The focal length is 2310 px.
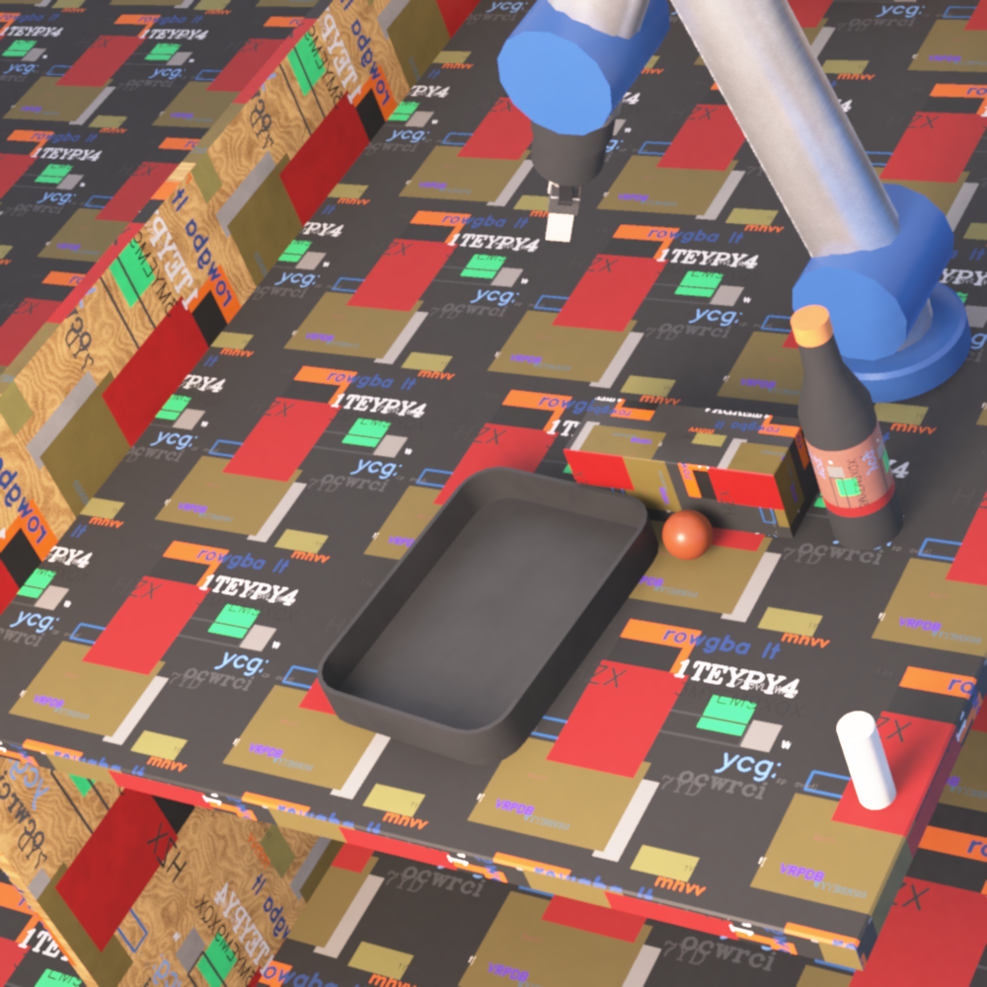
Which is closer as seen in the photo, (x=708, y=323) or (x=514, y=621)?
(x=514, y=621)

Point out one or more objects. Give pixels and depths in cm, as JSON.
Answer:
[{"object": "bottle", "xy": [844, 439], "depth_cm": 183.9}, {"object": "box", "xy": [698, 463], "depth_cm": 194.8}]

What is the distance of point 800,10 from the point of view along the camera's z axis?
254.7 cm

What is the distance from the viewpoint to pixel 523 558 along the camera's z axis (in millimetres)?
2040

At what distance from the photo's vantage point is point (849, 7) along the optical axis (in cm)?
252.1

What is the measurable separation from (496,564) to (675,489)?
0.18m

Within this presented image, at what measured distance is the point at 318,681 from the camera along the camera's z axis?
1.95 m

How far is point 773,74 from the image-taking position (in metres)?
1.88

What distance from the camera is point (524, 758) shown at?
1872mm

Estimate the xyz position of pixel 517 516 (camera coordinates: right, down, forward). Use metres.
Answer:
(0.022, 0.021, 2.082)

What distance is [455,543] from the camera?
2.08 metres

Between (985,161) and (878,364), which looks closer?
(878,364)

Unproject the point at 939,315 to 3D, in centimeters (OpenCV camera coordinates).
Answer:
(39.7, -15.9, 205.3)

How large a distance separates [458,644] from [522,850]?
0.797ft

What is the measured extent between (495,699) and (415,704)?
0.240 feet

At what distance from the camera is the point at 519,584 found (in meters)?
2.02

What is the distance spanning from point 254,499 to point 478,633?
0.34 m

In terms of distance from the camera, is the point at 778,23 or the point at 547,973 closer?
the point at 778,23
